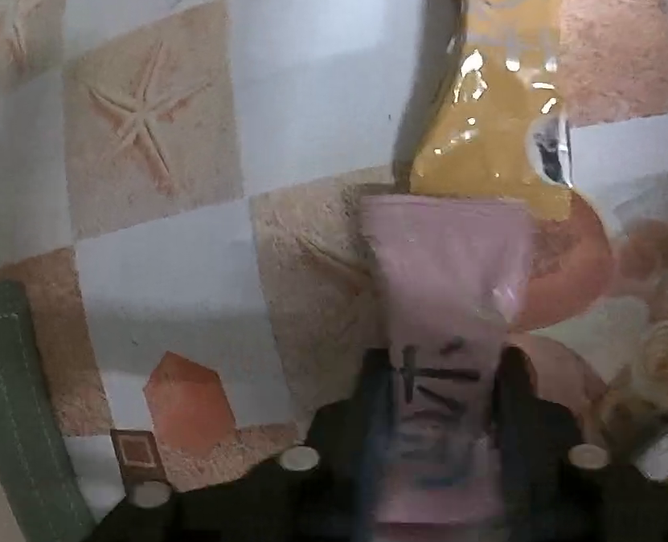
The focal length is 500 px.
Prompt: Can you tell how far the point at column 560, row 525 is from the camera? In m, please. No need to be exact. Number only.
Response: 0.06

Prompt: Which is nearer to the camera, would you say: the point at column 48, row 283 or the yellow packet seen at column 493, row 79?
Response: yellow packet seen at column 493, row 79

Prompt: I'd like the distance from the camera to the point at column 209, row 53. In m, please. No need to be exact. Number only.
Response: 0.14

